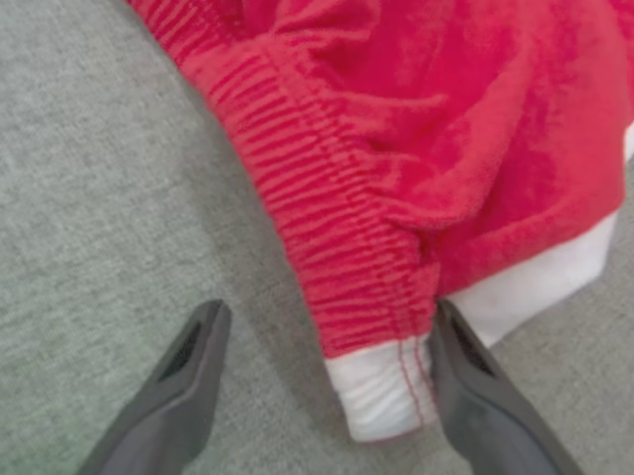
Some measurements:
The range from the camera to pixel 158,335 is 0.089 meters.
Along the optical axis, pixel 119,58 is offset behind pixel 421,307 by 0.031 meters.
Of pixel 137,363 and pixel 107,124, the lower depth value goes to pixel 137,363.
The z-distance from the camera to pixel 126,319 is 0.089 meters.
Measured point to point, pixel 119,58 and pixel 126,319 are 0.067 meters apart.
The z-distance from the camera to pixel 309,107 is 0.080 meters.
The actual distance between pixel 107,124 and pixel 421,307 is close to 0.079 meters.
